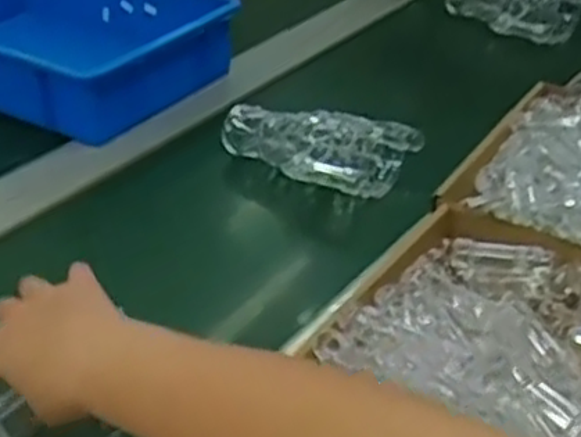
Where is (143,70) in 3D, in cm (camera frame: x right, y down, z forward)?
(-15.9, -16.0, 94.7)

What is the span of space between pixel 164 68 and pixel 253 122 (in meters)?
0.143

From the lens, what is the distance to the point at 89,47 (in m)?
1.178

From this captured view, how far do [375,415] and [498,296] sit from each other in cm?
32.5

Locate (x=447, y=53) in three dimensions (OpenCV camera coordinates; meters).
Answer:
(0.220, -0.233, 1.238)

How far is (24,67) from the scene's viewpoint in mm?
925

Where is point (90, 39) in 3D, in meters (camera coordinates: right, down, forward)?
(-0.267, -0.240, 1.172)

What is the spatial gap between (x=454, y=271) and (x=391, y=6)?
2.405 feet

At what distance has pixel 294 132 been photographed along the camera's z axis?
866 millimetres

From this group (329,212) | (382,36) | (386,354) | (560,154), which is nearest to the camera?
(386,354)

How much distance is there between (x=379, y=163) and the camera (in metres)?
0.859

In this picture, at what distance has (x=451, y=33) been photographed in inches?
49.38

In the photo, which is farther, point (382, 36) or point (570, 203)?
point (382, 36)

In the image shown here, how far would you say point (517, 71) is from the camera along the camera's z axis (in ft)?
3.822

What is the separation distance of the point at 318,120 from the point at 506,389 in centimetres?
39.5

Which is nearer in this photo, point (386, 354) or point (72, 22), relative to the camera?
point (386, 354)

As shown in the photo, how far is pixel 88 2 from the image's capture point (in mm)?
1150

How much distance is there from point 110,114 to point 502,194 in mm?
419

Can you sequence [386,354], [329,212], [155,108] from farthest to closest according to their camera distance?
[155,108], [329,212], [386,354]

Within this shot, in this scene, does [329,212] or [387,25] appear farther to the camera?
[387,25]

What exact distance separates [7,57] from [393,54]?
1.846ft

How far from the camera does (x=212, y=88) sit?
106.6cm

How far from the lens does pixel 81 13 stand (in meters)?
1.158
